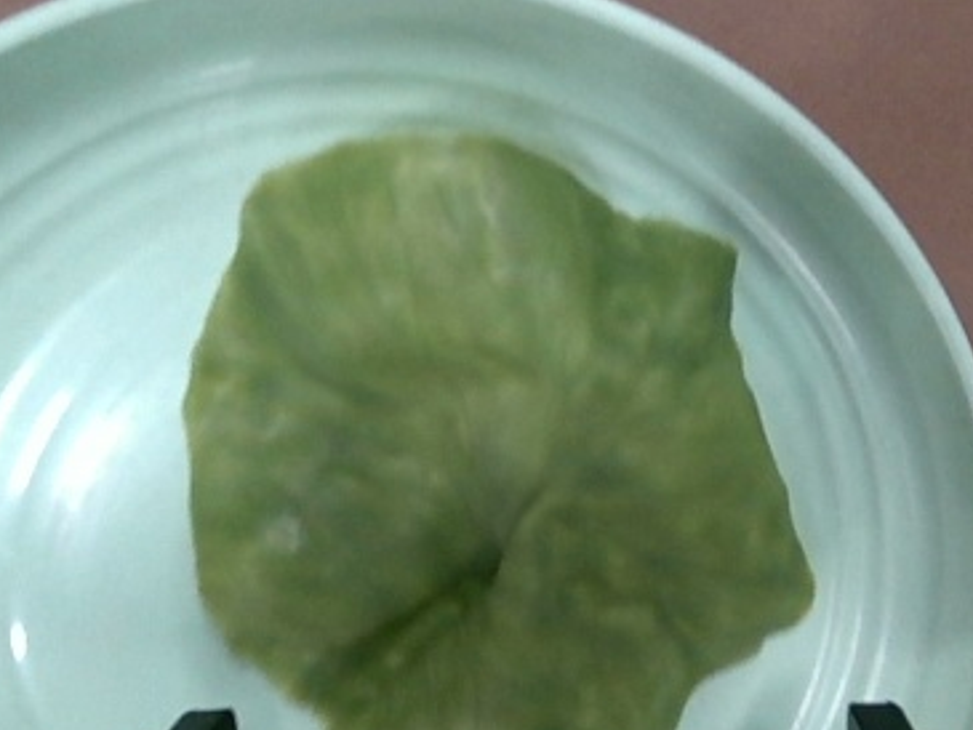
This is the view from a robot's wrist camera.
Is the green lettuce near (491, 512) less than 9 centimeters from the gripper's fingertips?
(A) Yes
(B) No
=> A
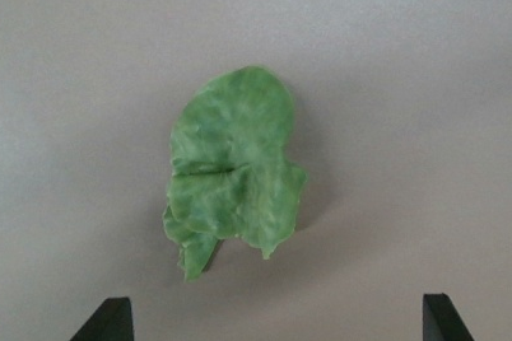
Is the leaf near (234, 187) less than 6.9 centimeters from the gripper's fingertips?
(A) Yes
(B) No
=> B
